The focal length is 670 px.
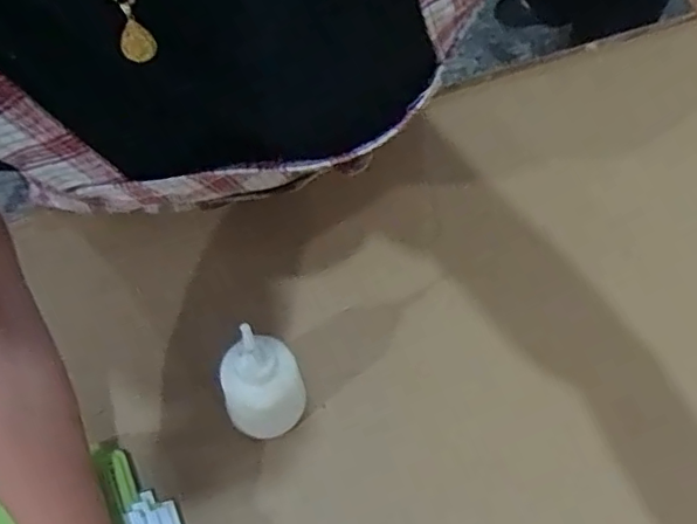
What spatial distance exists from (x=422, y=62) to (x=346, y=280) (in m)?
0.263

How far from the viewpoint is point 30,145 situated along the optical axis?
0.284 metres

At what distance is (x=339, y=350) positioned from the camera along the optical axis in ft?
1.898

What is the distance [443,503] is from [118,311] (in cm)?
31.8

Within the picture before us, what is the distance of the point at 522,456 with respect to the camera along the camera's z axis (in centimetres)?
55.0

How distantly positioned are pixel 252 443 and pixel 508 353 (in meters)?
0.231

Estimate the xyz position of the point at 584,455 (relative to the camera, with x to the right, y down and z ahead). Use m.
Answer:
(0.193, 0.158, 0.547)

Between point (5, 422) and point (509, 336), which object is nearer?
point (5, 422)

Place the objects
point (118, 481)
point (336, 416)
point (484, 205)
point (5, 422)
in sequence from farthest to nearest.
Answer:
point (484, 205), point (336, 416), point (118, 481), point (5, 422)

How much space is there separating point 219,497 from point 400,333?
20.0 centimetres

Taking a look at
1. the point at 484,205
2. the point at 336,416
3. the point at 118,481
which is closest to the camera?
the point at 118,481

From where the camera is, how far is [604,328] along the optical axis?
586 mm

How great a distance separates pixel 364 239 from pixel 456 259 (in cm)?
8.7

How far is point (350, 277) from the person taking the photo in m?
0.600

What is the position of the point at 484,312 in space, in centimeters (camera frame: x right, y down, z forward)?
(12.1, 4.5, 59.5)

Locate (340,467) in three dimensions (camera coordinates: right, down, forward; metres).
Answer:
(-0.006, 0.167, 0.545)

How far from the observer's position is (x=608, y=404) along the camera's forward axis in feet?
1.844

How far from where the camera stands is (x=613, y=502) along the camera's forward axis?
53.1 centimetres

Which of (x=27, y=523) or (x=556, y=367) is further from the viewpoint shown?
(x=556, y=367)

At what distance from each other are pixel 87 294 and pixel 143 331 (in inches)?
2.34

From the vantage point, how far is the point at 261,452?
0.542 meters

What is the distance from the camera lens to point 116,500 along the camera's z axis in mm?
484

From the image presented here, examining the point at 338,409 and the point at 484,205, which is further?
the point at 484,205
